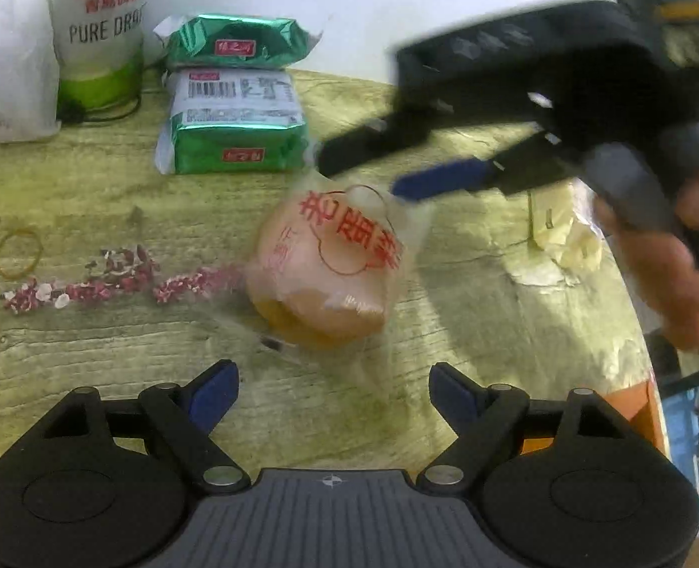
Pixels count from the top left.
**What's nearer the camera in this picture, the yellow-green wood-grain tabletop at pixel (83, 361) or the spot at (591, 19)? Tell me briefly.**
The spot at (591, 19), by the look of it.

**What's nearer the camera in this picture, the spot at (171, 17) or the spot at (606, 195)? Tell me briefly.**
The spot at (606, 195), by the look of it.

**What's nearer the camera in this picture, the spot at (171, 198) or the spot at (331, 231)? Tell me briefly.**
The spot at (331, 231), by the look of it.

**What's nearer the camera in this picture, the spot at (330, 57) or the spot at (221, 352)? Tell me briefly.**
The spot at (221, 352), by the look of it.

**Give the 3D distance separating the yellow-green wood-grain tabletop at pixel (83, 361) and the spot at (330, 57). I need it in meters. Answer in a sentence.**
I'd say 0.285 m.

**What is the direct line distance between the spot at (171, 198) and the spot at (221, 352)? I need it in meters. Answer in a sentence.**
I get 0.090 m.

